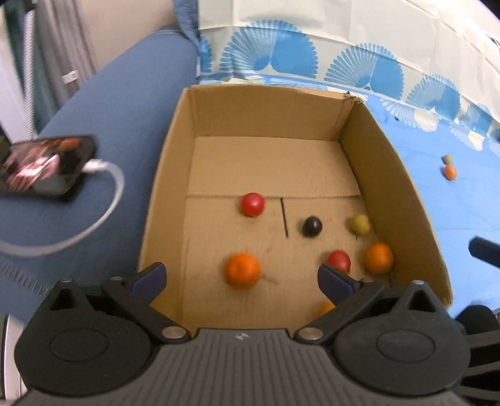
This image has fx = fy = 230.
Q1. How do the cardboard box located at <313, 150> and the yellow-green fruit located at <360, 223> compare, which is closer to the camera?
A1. The yellow-green fruit

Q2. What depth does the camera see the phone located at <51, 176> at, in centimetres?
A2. About 15.7 centimetres

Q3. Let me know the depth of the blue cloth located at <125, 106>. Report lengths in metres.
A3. About 0.259 metres

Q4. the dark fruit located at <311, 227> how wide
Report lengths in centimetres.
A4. About 2.6 centimetres

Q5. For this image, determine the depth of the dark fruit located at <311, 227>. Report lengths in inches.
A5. About 11.1 inches

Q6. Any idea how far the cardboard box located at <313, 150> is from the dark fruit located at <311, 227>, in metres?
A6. About 0.166 metres

